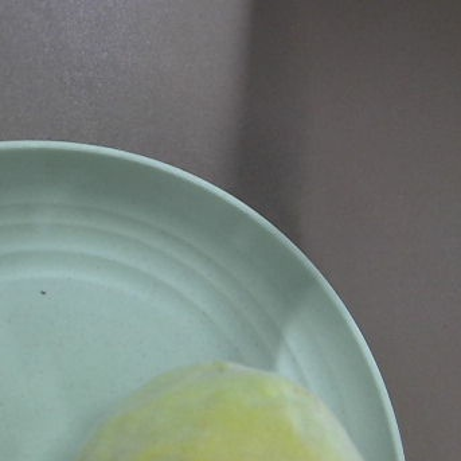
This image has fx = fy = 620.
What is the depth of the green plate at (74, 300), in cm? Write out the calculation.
Physical span ≈ 10.0 cm
Edges: (74, 144), (75, 454)
Span in the image = √((75 − 74)² + (454 − 144)²) = 310 px
Distance from the camera = focal length × physical span / span in the image = 620 × 10.0 / 310 = 20.0 cm
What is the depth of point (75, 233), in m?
0.209
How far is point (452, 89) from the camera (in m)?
0.273
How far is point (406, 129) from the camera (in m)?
0.263
